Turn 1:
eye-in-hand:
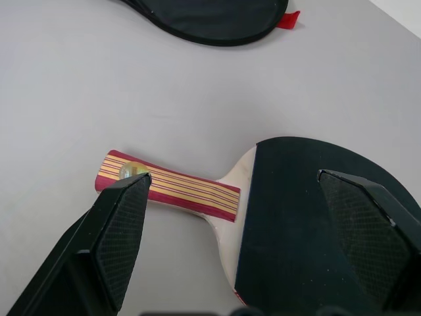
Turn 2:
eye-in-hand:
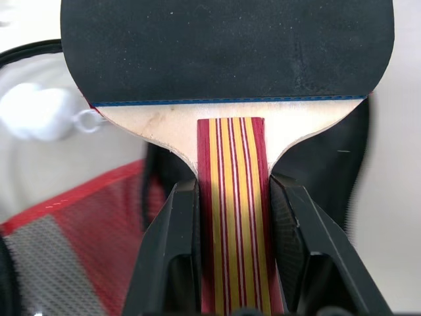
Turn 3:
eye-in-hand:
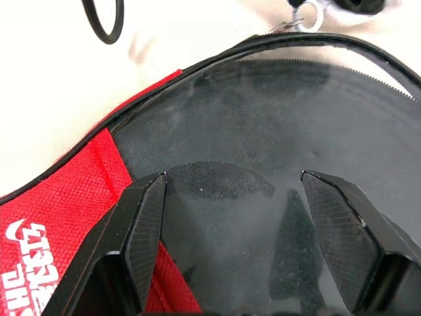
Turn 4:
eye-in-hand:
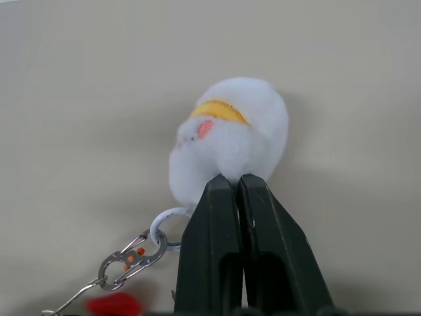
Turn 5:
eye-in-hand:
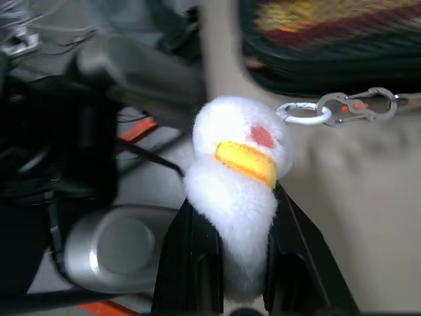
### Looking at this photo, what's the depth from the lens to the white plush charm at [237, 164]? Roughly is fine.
7cm

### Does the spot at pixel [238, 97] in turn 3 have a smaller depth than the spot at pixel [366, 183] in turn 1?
no

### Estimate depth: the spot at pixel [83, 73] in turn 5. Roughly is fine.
31cm

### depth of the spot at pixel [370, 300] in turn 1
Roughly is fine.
7cm

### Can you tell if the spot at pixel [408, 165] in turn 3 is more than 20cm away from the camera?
no

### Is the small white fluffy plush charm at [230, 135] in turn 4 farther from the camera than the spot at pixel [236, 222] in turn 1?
no

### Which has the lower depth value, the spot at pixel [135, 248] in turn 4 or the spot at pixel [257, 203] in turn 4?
the spot at pixel [257, 203] in turn 4

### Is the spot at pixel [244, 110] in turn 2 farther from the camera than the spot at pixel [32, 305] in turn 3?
yes

